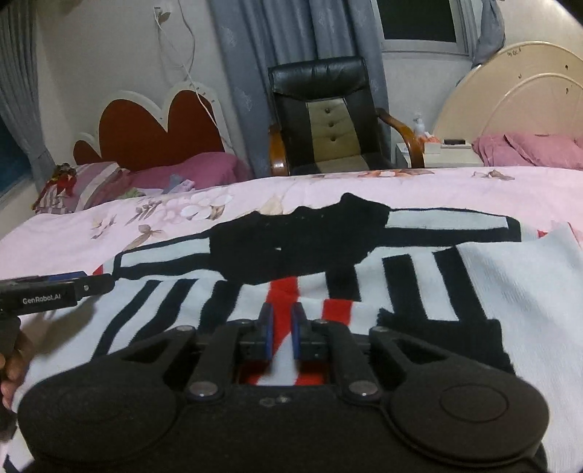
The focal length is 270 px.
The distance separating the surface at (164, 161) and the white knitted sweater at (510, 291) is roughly 178.1 centimetres.
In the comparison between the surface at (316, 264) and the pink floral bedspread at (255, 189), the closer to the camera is the surface at (316, 264).
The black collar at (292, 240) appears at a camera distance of 22.4 centimetres.
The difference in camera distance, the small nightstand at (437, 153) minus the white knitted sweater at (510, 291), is 101.7 centimetres.
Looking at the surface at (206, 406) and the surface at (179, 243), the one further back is the surface at (179, 243).
